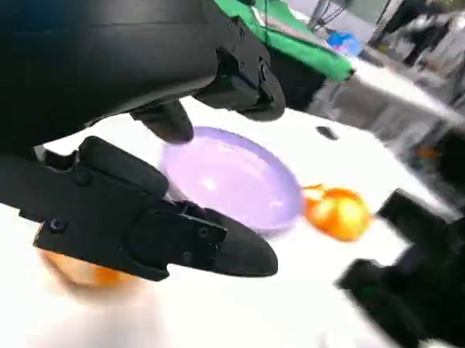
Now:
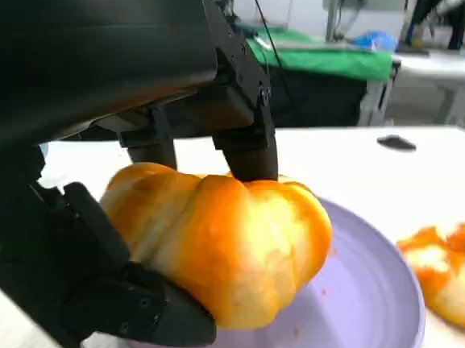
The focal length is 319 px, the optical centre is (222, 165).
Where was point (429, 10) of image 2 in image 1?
[401, 24]
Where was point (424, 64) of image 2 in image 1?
[372, 77]
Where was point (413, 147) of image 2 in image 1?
[337, 138]
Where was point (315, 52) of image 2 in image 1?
[295, 40]
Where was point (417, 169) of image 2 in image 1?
[332, 153]
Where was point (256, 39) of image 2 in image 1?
[253, 8]
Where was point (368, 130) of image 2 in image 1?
[313, 117]
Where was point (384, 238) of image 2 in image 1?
[297, 181]
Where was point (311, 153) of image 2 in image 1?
[270, 122]
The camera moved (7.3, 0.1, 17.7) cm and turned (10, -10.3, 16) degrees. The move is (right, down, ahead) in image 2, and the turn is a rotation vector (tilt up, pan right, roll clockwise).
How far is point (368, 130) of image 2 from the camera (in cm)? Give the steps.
Same point in image 1: (313, 117)
Lens distortion: small
With the camera's turn undone = (313, 117) rotated by (-10, 10.3, -16) degrees = (366, 139)
Shift in y = 139 - 130 = 9 px, too small to triangulate
Depth by eye: about 58.0 cm
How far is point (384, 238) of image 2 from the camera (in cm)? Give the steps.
Same point in image 1: (297, 181)
Lens distortion: small
With the camera's turn undone = (297, 181) rotated by (-10, 10.3, -16) degrees = (372, 208)
Shift in y = 208 - 238 = -30 px
Pixels from centre = 208 - 165 = 43 px
Depth = (focal length * move down - pixels from centre * move ahead) / shift = (319 * 0.1 - 43 * 17.7) / (-30) = (31.9 - 761.1) / (-30) = -729.2 / (-30) = 24.3 cm
